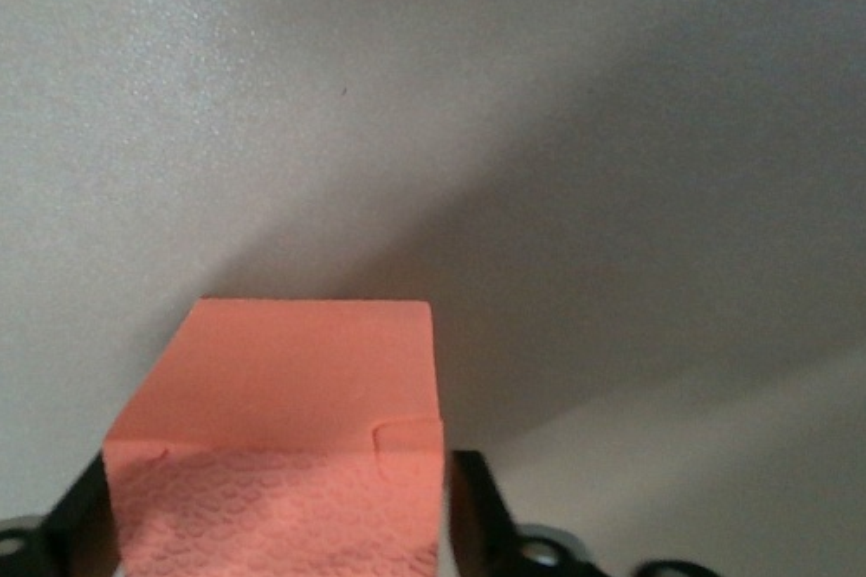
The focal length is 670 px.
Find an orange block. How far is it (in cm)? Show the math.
Location: (272, 458)
Opposite edges: (108, 474), (442, 474)
Size in the image = 442 - 108 = 334 px
Actual size ~ 5.9 cm
Distance = focal length * actual size / size in the image = 670 * 5.9 / 334 = 11.8 cm
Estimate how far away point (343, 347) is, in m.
0.146
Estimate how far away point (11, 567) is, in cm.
10.4
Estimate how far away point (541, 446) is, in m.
0.180
